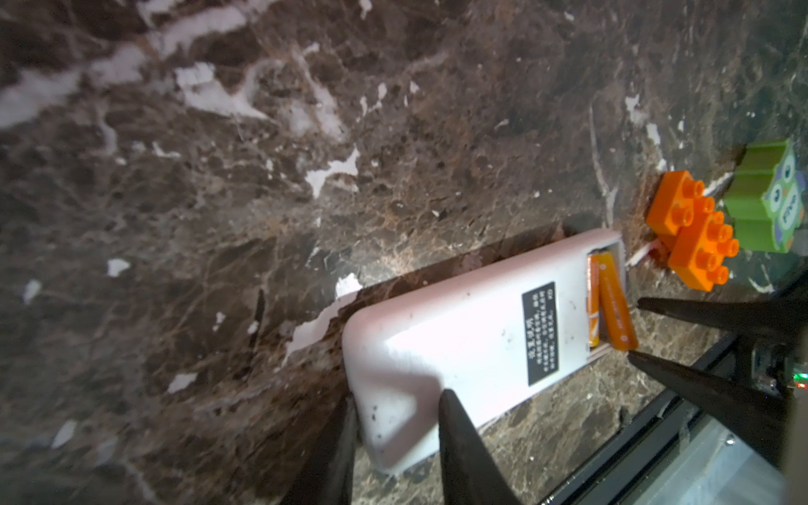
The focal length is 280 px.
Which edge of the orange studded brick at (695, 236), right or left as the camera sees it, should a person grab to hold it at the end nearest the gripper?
left
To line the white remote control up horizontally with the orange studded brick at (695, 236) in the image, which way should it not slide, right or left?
left
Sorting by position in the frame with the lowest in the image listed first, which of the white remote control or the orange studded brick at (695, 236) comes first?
the white remote control
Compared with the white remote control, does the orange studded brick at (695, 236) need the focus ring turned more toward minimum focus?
no
